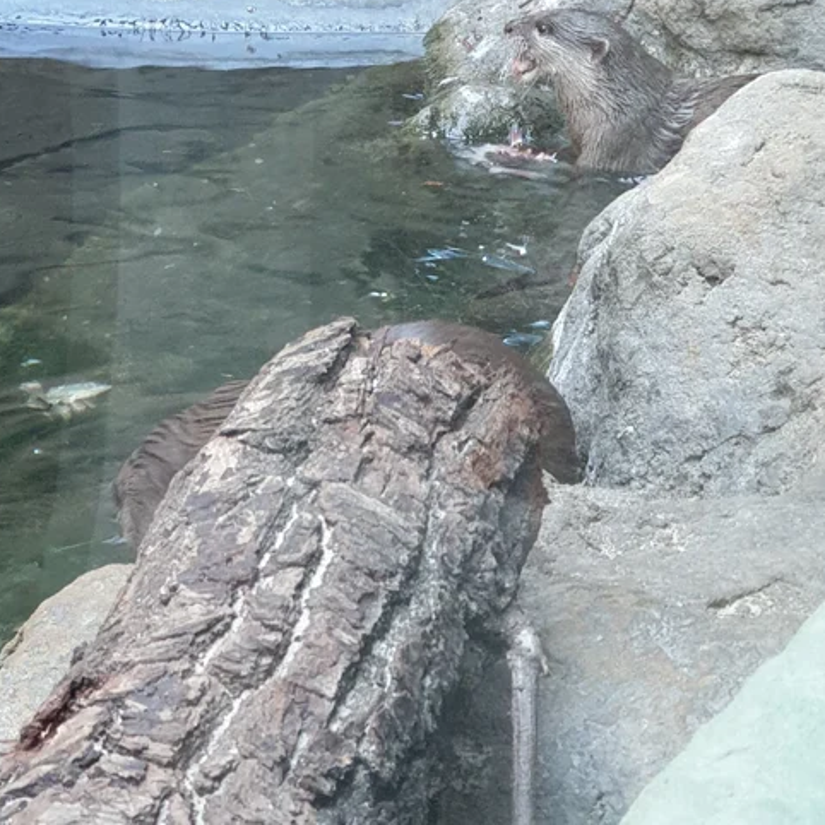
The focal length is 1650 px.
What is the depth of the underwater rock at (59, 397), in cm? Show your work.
Edges: (19, 389), (111, 389)
True size: about 19.5 cm
Size in the image = 111 - 19 = 92 px
Distance = focal length * true size / size in the image = 1650 * 19.5 / 92 = 349.7 cm
